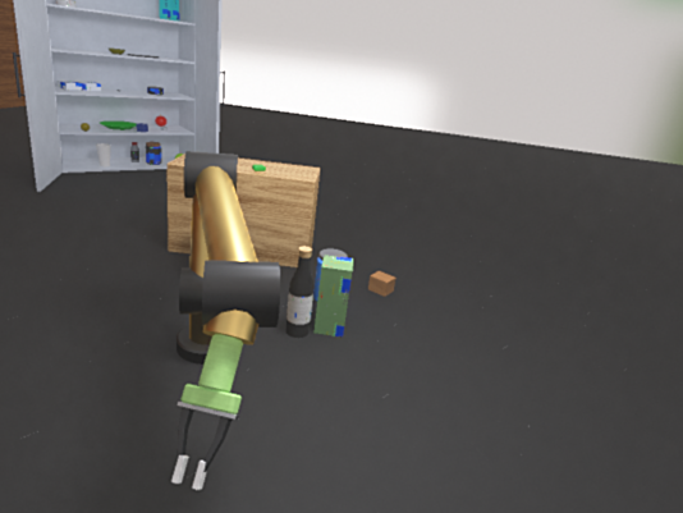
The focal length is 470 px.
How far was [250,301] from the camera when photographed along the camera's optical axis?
688mm

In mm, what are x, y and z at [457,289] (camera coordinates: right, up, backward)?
(379, -109, -1575)

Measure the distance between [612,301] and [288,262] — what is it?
3.620 ft

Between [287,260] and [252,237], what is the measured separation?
0.137m

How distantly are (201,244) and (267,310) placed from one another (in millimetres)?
385

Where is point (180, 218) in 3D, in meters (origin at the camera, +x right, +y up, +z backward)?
(-0.523, 0.125, -1.529)

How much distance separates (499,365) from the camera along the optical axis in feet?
3.932

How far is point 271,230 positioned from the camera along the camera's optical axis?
1537 mm

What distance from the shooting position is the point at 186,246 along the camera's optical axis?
156.7 cm

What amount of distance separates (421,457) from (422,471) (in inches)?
1.28

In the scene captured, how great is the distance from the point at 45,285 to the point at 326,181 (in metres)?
1.686

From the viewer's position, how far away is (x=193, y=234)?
102.2 centimetres

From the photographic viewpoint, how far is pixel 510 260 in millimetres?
1886

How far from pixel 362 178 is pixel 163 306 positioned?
5.993ft

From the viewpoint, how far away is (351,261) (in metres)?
1.202

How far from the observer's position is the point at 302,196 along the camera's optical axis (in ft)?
4.883

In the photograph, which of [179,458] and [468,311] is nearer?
[179,458]

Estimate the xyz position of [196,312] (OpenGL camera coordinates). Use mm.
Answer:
(-316, -122, -1026)

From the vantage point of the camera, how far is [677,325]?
1.531m
